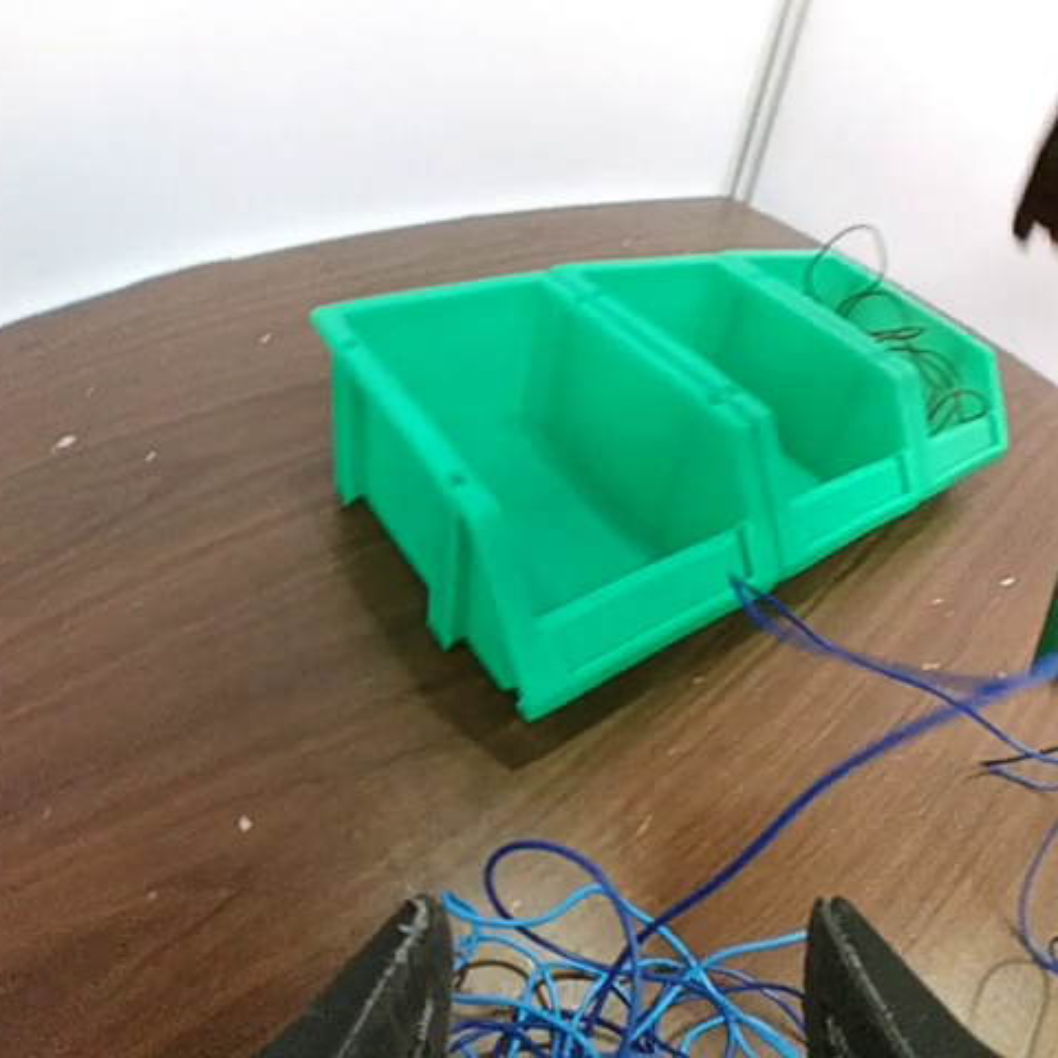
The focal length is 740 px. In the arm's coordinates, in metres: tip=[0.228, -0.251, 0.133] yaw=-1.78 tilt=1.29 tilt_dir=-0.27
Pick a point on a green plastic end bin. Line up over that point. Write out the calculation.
Green plastic end bin: at (565, 490)
Spot straight below the gripper: below the picture
Gap right in the picture: about -0.009 m
Gap up in the picture: about 0.243 m
Picture right, in the arm's axes = (cos(yaw), sin(yaw)) = (cos(-1.78), sin(-1.78)) = (-0.208, -0.978)
Picture up, in the arm's axes = (-sin(yaw), cos(yaw)) = (0.978, -0.208)
Move = gap right * picture right + gap up * picture up = -0.009 * (-0.208, -0.978) + 0.243 * (0.978, -0.208) = (0.240, -0.042) m
Target = tip + move = (0.228, -0.251) + (0.240, -0.042) = (0.468, -0.293) m
Length of the move = sqrt(0.240^2 + (-0.042)^2) = 0.244 m
Lined up already (within 0.02 m)? 0.244 >= 0.02, so no
